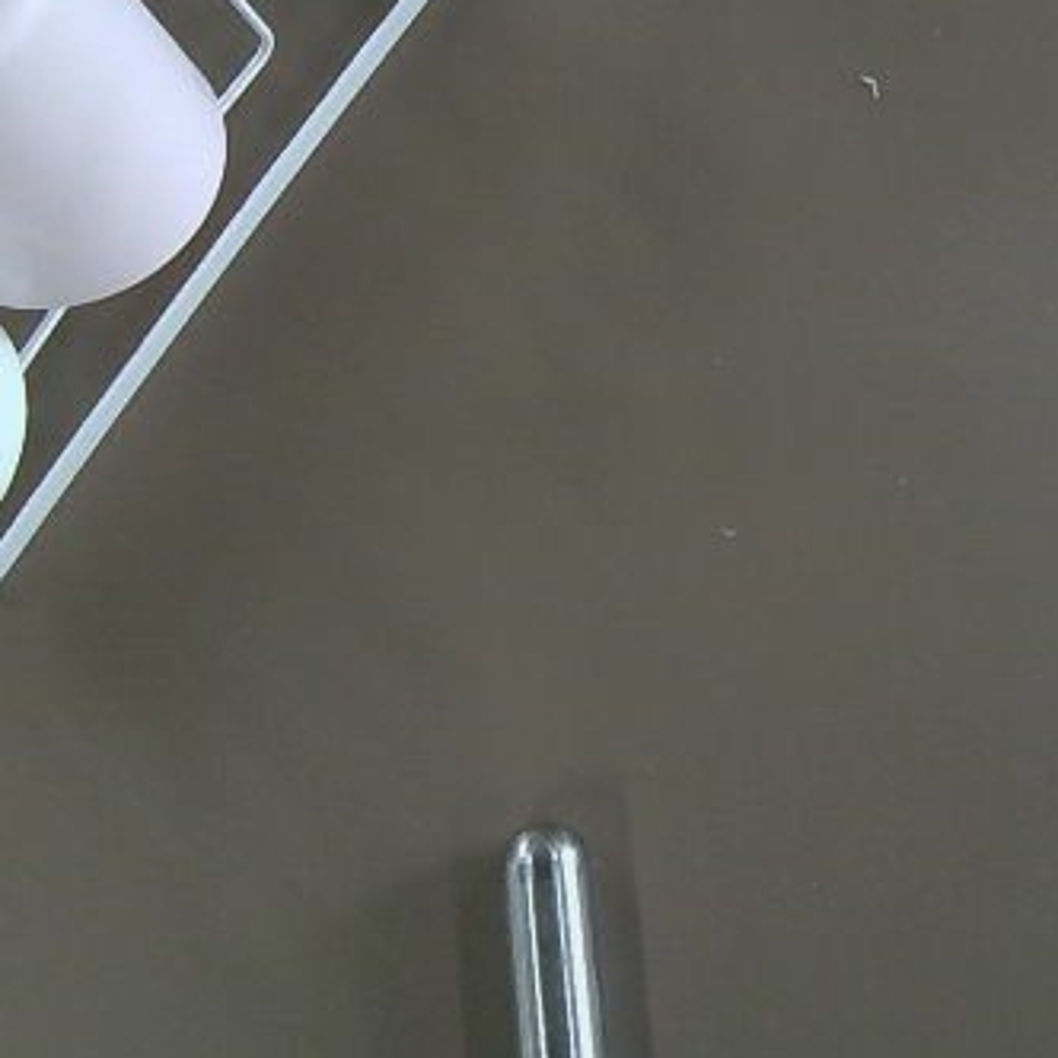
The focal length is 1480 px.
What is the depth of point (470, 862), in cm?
40.0
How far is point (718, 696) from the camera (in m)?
0.410
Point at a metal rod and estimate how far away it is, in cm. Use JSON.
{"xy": [543, 865], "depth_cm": 38.7}
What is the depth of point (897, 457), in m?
0.422
